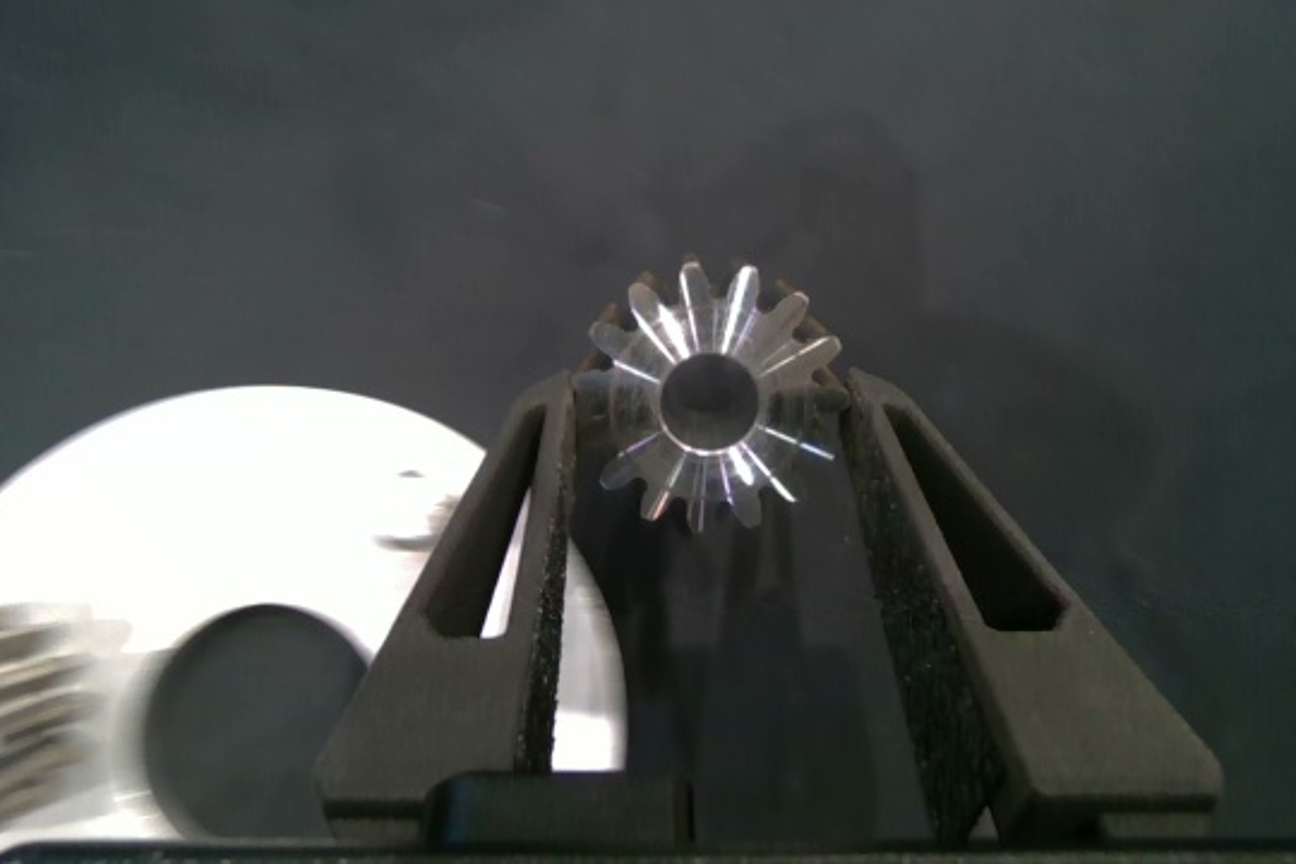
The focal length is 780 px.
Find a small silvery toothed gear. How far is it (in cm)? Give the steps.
Pixel: (706, 382)
Opposite edges: (608, 394), (817, 394)
Span in the image = 817 - 608 = 209 px
True span ≈ 3.1 cm
Distance = focal length * true span / span in the image = 780 * 3.1 / 209 = 11.6 cm
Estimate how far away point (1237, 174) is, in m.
0.190
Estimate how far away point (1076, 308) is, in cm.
18.2
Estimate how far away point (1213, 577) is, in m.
0.178
